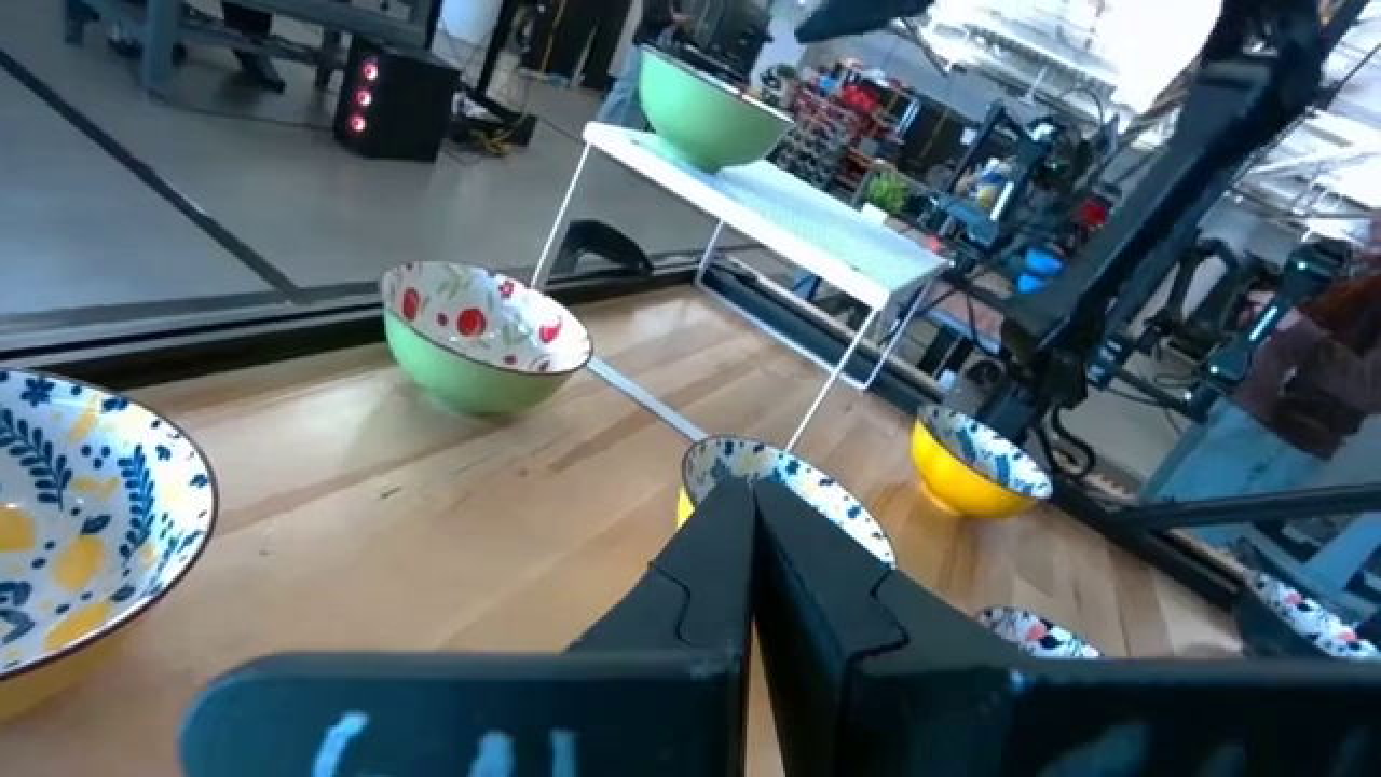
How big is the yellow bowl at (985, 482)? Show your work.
Physical span ≈ 9.7 cm
Edges: (914, 439), (1031, 504)
Apparent span = √((1031 - 914)² + (504 - 439)²) = 134 px
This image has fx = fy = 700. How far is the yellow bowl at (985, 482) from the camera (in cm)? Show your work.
Depth = focal length × physical span / apparent span = 700 × 9.7 / 134 = 50.7 cm
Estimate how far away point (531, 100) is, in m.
4.25
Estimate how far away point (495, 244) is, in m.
3.00
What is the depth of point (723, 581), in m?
0.07
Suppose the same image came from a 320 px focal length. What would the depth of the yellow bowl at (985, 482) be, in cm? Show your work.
Depth = focal length × physical span / apparent span = 320 × 9.7 / 134 = 23.2 cm
